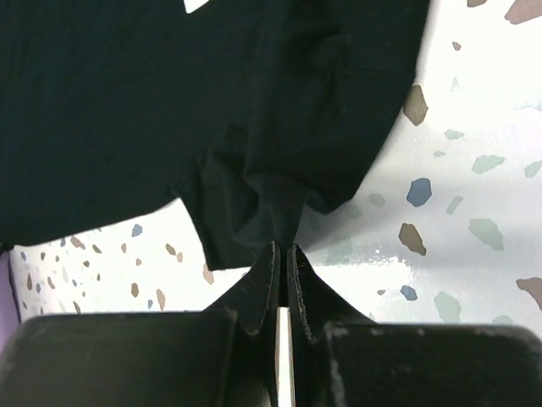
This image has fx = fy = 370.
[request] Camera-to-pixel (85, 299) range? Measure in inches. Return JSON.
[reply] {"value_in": 16.4}
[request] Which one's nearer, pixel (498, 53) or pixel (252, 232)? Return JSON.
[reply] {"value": "pixel (498, 53)"}
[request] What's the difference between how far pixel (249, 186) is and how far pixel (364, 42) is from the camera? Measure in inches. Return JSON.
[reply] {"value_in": 1.8}
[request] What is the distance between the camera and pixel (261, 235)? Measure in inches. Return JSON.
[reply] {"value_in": 8.8}
